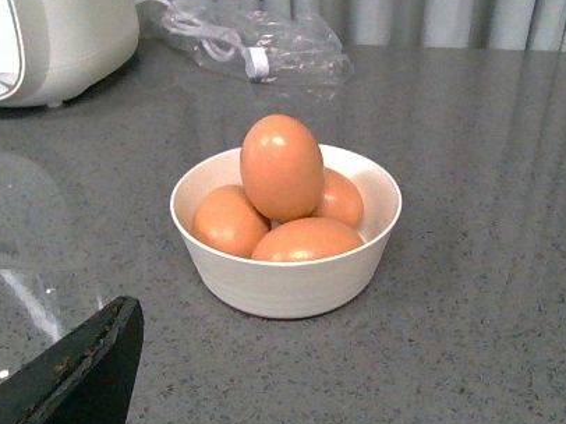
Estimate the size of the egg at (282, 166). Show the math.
True size ~ 5.3 cm
Opposite edges: (282, 115), (282, 222)
Size in the image = 222 - 115 = 107 px
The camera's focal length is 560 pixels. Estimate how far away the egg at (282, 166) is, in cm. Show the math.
Distance = focal length * true size / size in the image = 560 * 5.3 / 107 = 27.7 cm
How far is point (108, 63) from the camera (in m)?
0.517
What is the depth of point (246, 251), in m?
0.275
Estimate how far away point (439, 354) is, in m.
0.256
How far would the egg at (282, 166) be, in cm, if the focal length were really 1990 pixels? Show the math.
Distance = focal length * true size / size in the image = 1990 * 5.3 / 107 = 98.6 cm
